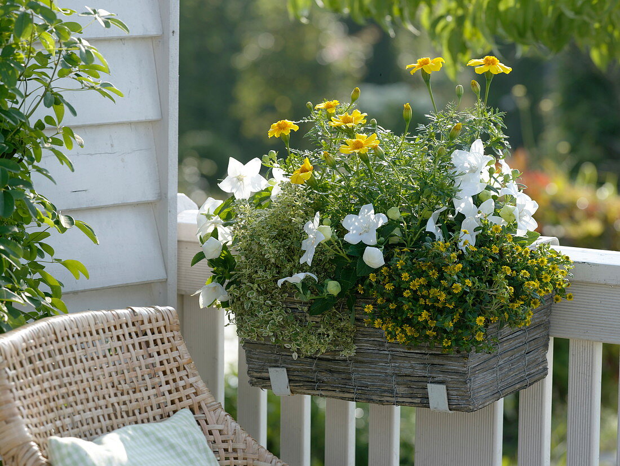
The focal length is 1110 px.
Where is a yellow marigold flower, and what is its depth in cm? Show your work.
Position in the image: (488, 65)
Endpoints: (467, 62), (512, 69)
Apparent size = √((512 − 467)² + (69 − 62)²) = 46 px
Physical size ≈ 6.3 cm
Depth = focal length × physical size ÷ apparent size = 1110 × 6.3 ÷ 46 = 152.0 cm
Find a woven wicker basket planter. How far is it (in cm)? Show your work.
Position in the image: (411, 367)
Endpoints: (248, 372), (545, 362)
Apparent size = √((545 − 248)² + (372 − 362)²) = 297 px
Physical size ≈ 42.7 cm
Depth = focal length × physical size ÷ apparent size = 1110 × 42.7 ÷ 297 = 159.6 cm
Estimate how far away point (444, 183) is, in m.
1.532
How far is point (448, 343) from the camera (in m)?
1.492
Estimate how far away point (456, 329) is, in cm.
149.8
